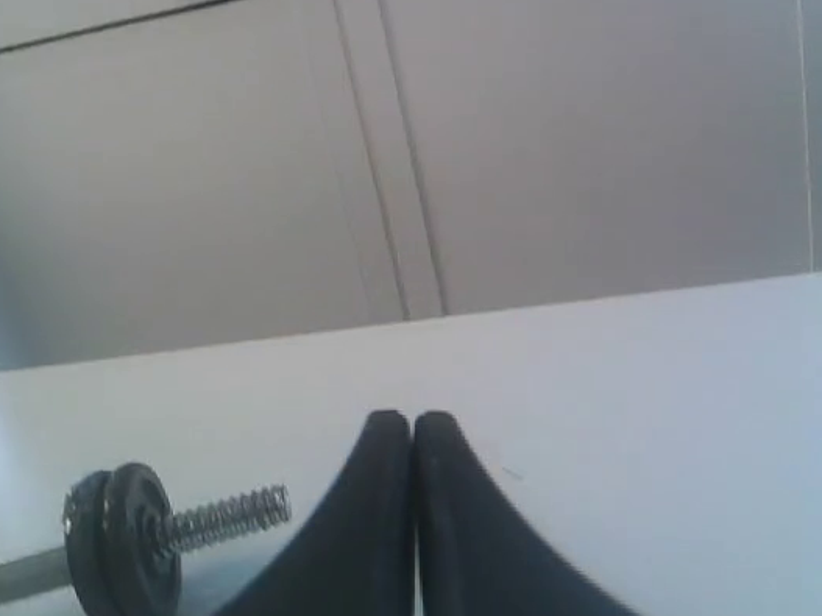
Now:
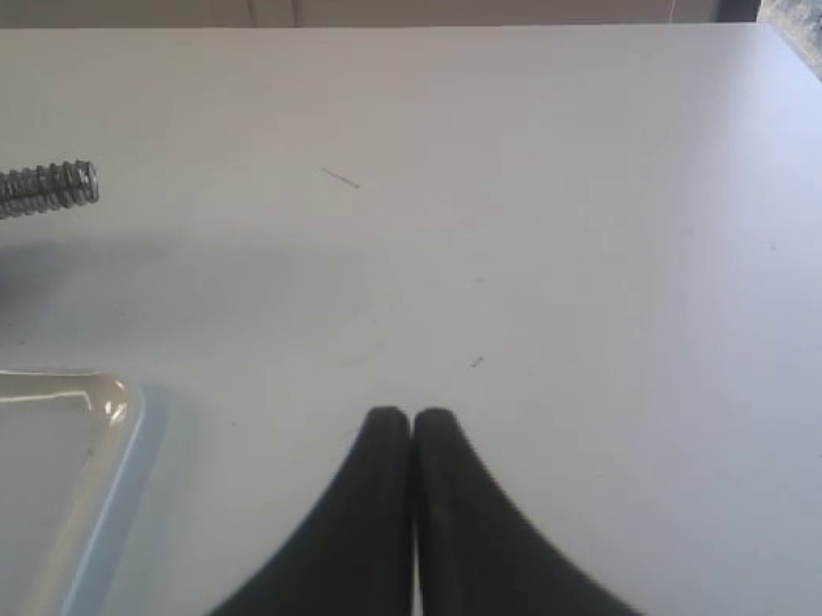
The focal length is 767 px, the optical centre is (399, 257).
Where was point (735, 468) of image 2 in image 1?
out of view
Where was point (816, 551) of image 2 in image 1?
out of view
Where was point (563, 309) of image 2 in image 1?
[750, 615]
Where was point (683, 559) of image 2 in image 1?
out of view
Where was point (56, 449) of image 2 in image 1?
out of view
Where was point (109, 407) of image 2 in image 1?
out of view
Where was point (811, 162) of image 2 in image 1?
out of view
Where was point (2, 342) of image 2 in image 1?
out of view
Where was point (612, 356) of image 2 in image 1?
out of view
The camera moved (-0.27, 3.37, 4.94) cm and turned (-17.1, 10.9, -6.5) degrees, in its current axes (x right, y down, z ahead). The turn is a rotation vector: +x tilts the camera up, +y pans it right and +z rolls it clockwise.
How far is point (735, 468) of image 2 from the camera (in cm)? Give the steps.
In image 1: out of view, so can't triangulate
Depth by eye ≈ 26.0 cm
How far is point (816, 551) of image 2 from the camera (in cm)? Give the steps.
In image 1: out of view, so can't triangulate
Depth by eye ≈ 23.5 cm
